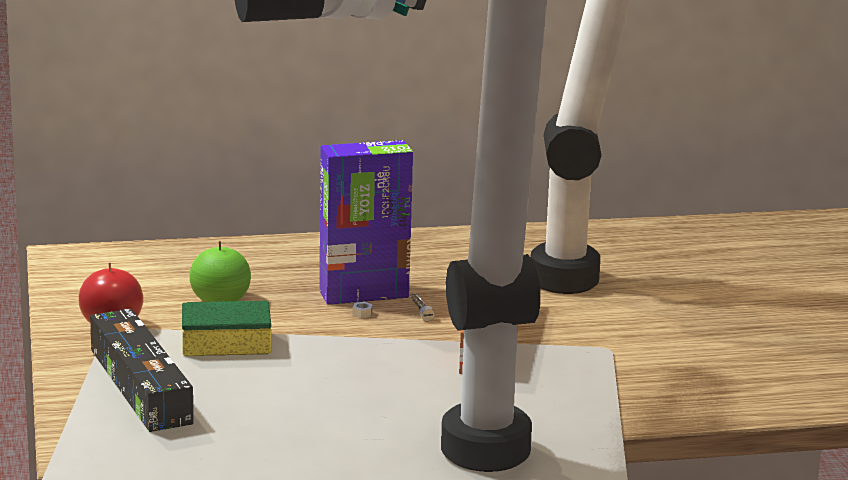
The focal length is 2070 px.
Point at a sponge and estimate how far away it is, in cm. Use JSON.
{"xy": [226, 328], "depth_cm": 204.8}
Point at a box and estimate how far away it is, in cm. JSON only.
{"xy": [365, 221], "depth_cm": 216.4}
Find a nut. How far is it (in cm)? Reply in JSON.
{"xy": [362, 310], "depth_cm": 215.5}
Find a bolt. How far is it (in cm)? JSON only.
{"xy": [424, 309], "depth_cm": 215.0}
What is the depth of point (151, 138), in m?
2.47
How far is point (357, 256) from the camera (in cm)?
217.6
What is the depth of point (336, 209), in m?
2.15
